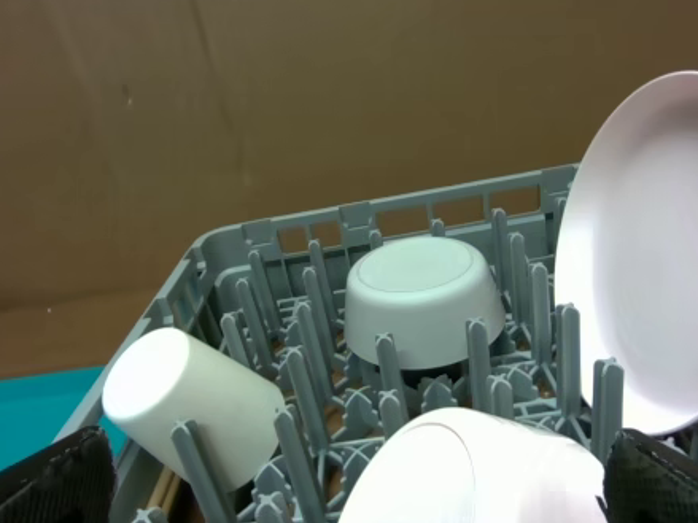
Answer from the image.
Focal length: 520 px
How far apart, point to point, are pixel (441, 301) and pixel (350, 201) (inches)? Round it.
12 in
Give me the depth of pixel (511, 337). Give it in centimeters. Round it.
40 cm
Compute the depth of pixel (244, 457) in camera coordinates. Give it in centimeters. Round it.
30 cm
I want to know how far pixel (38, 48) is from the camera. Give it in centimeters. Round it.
54 cm
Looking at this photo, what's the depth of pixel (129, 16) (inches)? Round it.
21 in
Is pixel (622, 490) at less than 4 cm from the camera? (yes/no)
no
